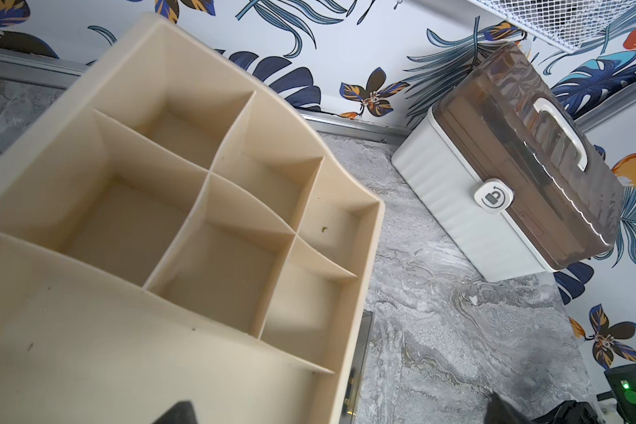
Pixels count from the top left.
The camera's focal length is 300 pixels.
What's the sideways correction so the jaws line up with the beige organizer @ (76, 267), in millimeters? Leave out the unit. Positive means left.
98

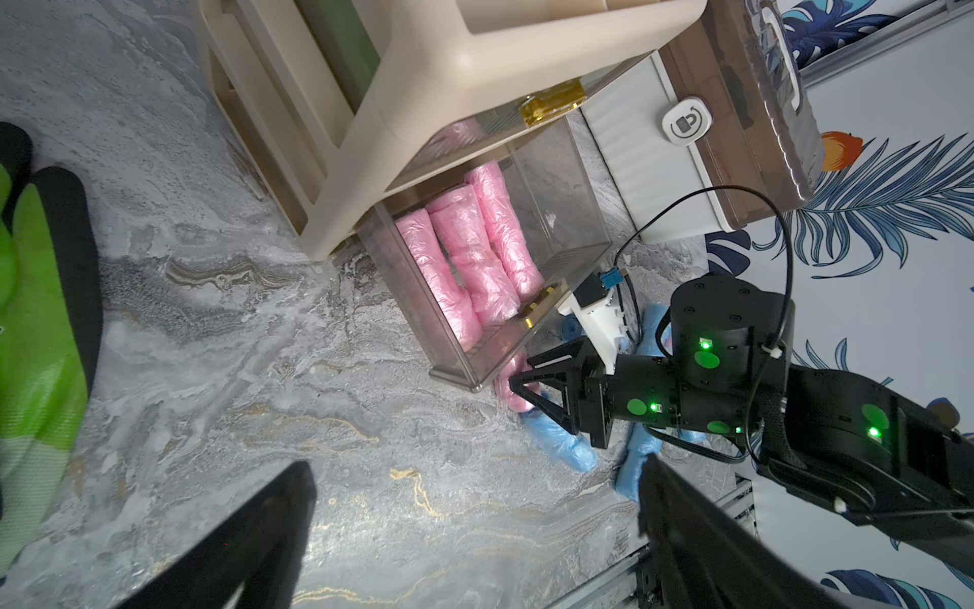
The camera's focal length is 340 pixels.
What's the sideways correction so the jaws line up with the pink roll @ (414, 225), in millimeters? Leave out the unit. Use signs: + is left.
47

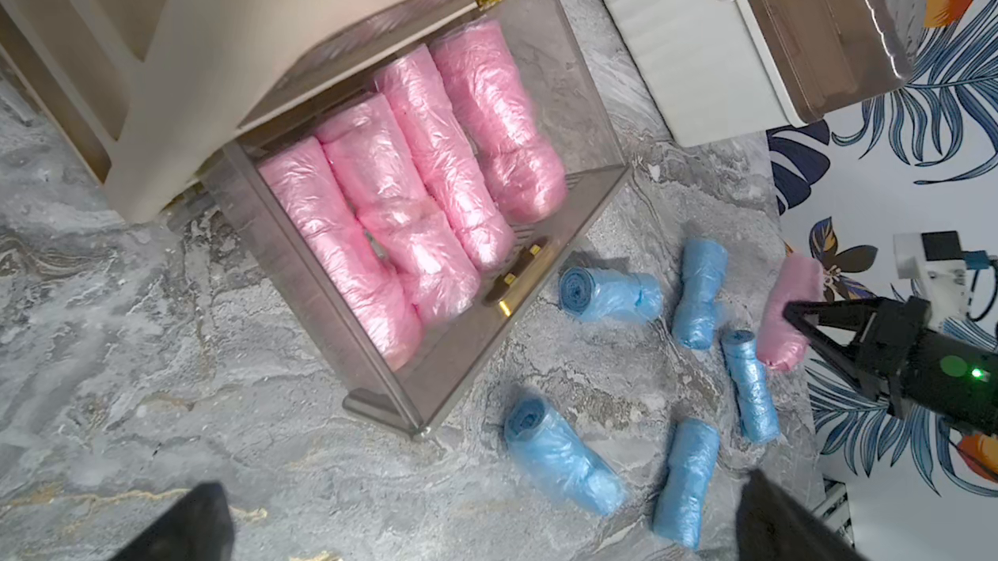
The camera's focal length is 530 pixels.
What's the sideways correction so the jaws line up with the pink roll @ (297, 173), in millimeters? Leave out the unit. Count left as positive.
79

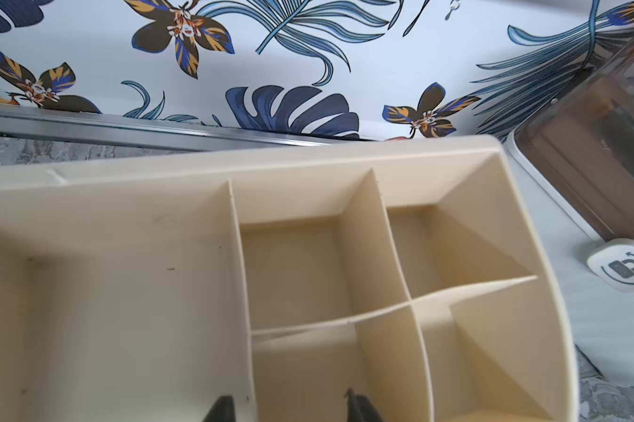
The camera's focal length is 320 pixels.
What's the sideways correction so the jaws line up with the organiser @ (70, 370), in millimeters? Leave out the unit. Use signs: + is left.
97

